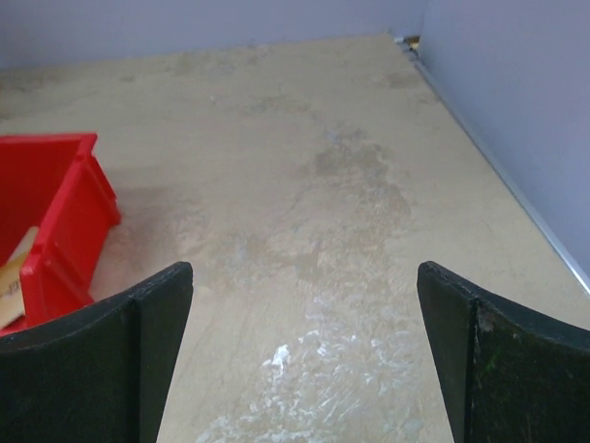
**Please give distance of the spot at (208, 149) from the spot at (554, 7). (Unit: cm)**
36.6

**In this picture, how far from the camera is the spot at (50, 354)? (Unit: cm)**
7.0

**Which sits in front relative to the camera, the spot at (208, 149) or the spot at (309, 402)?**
spot at (309, 402)

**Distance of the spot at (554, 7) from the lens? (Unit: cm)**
34.7

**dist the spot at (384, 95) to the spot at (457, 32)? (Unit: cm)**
14.4

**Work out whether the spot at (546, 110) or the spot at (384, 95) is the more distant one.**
spot at (384, 95)

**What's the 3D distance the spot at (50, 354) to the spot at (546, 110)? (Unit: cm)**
44.2

